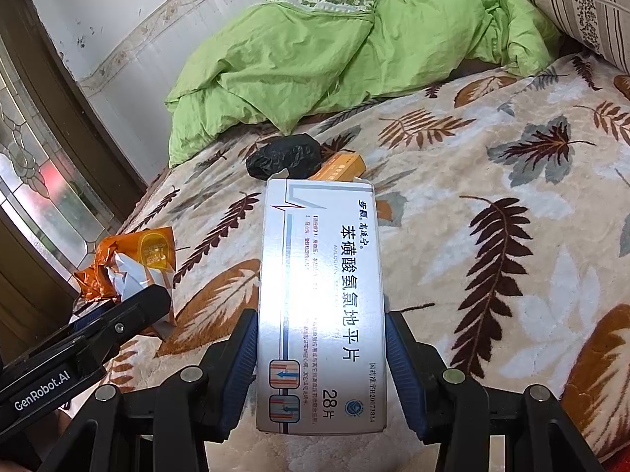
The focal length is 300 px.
The real-world width of the medicine box at pixel (321, 290) is close to 52 mm.
